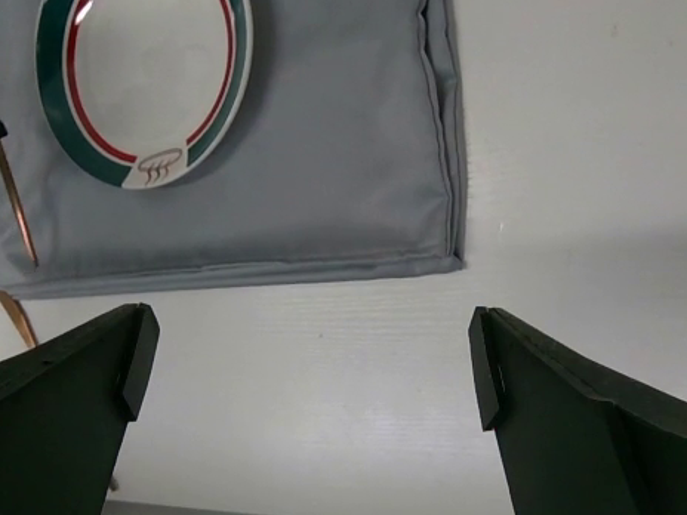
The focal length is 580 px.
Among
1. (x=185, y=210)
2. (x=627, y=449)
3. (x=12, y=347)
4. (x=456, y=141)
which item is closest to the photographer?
(x=627, y=449)

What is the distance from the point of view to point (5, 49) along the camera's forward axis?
0.48 meters

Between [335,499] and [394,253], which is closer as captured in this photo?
[394,253]

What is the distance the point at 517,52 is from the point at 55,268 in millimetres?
400

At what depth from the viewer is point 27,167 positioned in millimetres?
489

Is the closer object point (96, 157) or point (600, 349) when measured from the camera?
point (600, 349)

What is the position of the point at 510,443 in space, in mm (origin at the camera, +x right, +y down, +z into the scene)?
(36, 40, 126)

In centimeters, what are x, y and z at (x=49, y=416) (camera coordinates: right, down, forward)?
(-5.2, 2.8, 10.1)

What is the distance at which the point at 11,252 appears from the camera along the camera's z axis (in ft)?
1.67

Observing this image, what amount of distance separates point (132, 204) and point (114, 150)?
0.145 feet

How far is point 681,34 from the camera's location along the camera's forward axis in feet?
1.00

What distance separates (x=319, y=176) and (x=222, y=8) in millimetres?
138

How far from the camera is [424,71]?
349 mm

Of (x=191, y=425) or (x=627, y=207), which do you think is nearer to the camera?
(x=627, y=207)

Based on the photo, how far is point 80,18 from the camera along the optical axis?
0.45m

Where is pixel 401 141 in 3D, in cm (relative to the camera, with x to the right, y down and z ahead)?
(3.6, -7.2, 35.9)

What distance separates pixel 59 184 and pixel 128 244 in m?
0.09

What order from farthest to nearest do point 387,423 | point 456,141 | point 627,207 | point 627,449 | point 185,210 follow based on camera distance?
point 185,210 → point 387,423 → point 456,141 → point 627,207 → point 627,449

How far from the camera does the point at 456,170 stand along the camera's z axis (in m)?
0.35

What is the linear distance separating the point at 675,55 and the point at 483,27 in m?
0.10

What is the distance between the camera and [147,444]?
47.8 cm

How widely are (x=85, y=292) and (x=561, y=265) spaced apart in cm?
37.1

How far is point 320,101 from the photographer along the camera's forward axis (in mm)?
381
